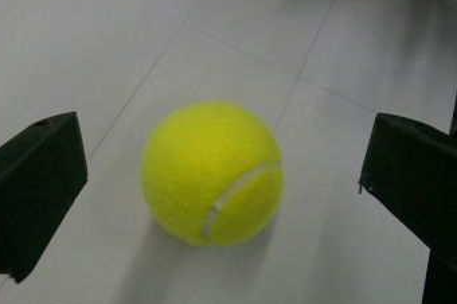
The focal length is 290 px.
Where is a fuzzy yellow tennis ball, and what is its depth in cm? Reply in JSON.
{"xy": [213, 172], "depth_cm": 10.9}
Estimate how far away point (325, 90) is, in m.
0.205
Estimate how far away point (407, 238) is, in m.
0.170
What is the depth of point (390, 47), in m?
0.225
